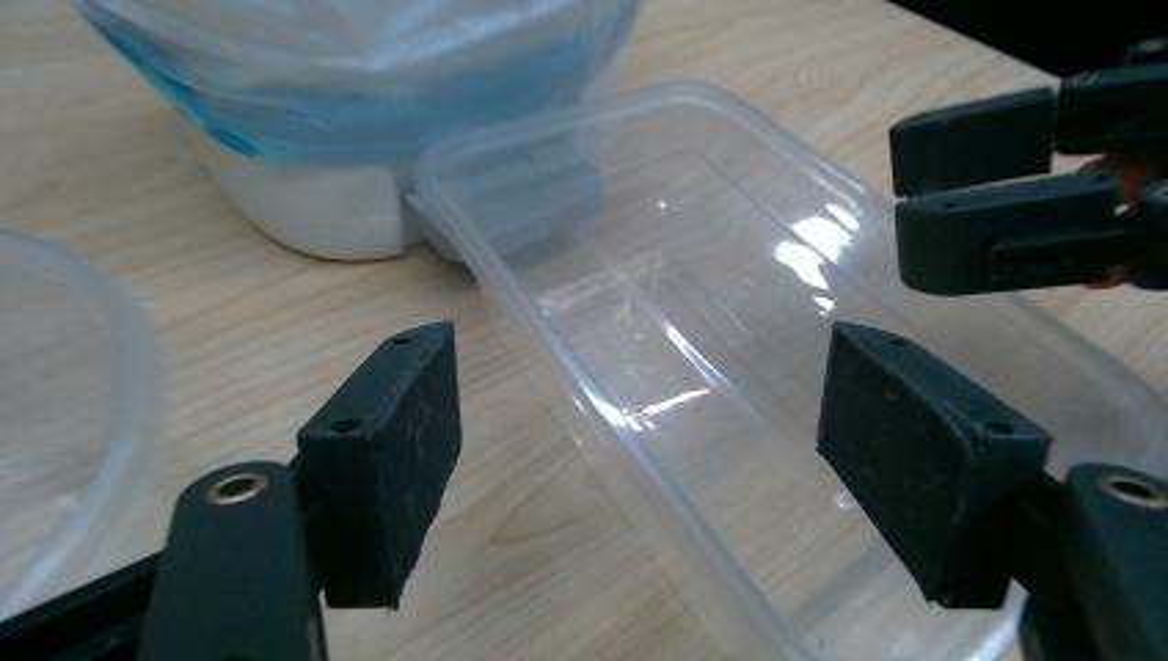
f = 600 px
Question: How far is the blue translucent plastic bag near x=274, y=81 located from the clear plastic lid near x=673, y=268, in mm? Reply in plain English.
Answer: Close to 151 millimetres.

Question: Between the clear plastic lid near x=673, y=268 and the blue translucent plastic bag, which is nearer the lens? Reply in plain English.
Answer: The blue translucent plastic bag is nearer the lens.

